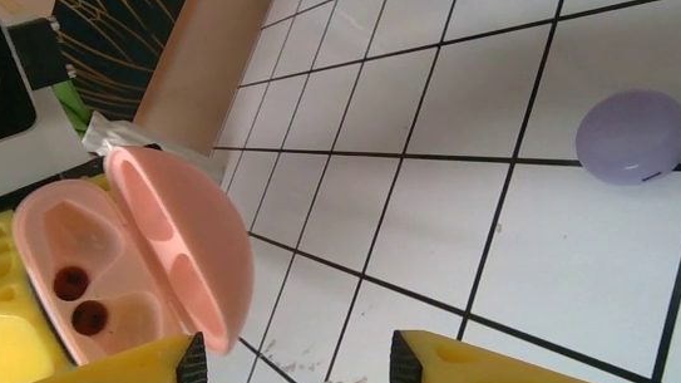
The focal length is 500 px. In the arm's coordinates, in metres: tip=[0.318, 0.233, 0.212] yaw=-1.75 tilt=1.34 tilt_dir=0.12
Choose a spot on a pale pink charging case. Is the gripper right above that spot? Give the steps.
Pale pink charging case: pixel (146, 264)
Spot straight below the gripper: below the picture
Offset right in the picture: about -0.030 m
Offset up in the picture: about 0.027 m
Picture right, in the arm's axes = (cos(yaw), sin(yaw)) = (cos(-1.75), sin(-1.75)) = (-0.178, -0.984)
Picture up, in the arm's axes = (-sin(yaw), cos(yaw)) = (0.984, -0.178)
Move = offset right * picture right + offset up * picture up = -0.030 * (-0.178, -0.984) + 0.027 * (0.984, -0.178) = (0.032, 0.025) m
Goal = tip + move = (0.318, 0.233) + (0.032, 0.025) = (0.350, 0.258) m
Distance to move = sqrt(0.032^2 + 0.025^2) = 0.041 m
Lined up (within 0.02 m)? 0.041 >= 0.02, so no
